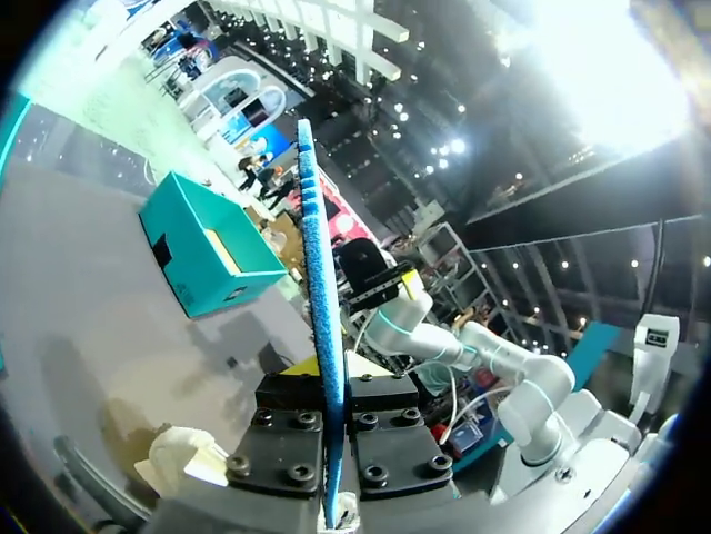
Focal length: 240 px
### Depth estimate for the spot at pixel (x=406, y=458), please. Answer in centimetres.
Around 4.2 centimetres.

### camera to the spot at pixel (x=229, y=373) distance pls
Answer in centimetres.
Looks like 38.3 centimetres.

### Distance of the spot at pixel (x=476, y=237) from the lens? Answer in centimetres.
Looks like 568.0 centimetres.

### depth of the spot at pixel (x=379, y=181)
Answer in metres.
Maybe 6.310 metres.

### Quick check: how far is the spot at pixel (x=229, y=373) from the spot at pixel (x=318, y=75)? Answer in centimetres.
Somewhere around 857.7 centimetres.

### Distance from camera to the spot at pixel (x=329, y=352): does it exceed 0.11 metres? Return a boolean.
False

